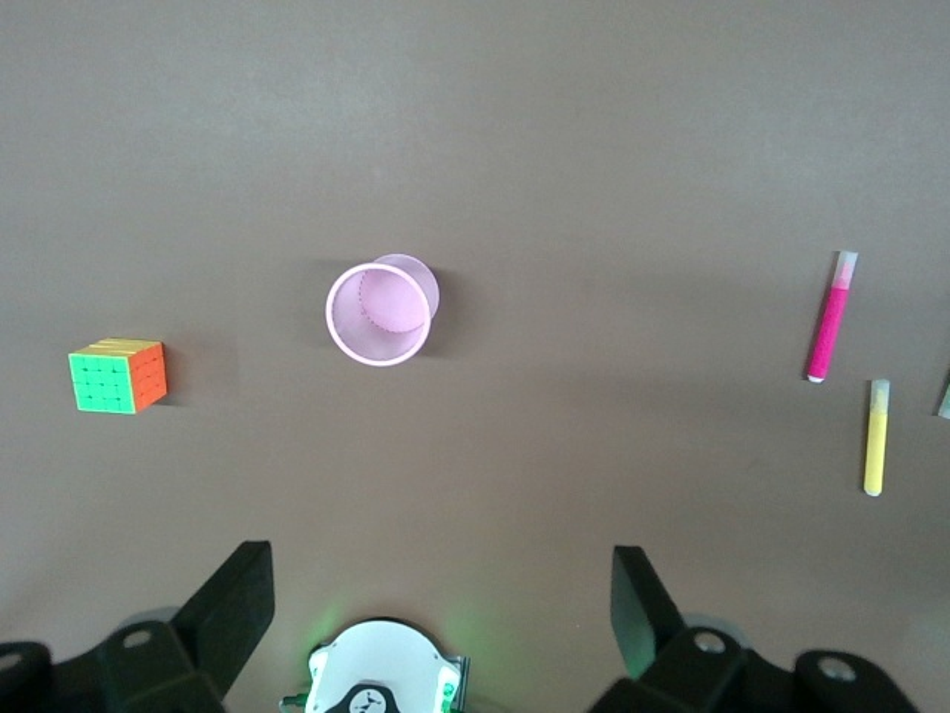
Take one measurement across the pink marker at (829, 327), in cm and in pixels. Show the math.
Actual span ~ 13.2 cm
Endpoints: (815, 382), (849, 252)
Apparent span = sqrt((849 - 815)**2 + (382 - 252)**2) = 134 px
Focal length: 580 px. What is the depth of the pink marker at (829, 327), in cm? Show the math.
Distance from the camera = focal length * actual span / apparent span = 580 * 13.2 / 134 = 57.1 cm
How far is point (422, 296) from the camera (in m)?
0.48
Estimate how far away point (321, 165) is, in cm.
54.9
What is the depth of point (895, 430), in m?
0.61
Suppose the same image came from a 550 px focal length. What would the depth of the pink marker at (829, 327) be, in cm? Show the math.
Distance from the camera = focal length * actual span / apparent span = 550 * 13.2 / 134 = 54.2 cm
